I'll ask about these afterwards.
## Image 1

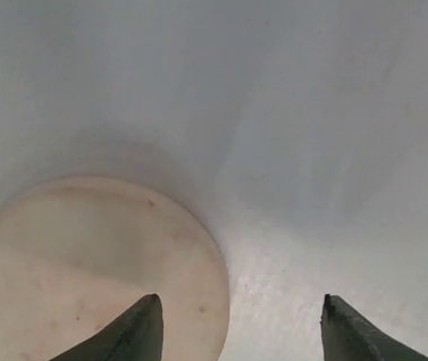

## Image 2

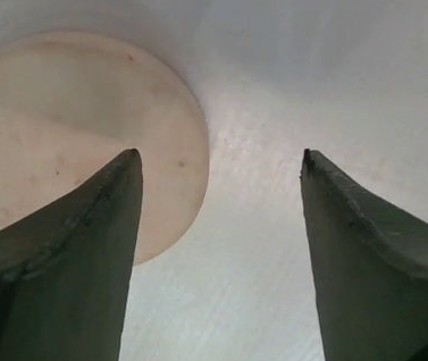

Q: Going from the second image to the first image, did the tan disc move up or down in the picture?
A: down
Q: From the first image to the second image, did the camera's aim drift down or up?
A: down
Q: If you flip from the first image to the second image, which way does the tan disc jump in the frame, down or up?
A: up
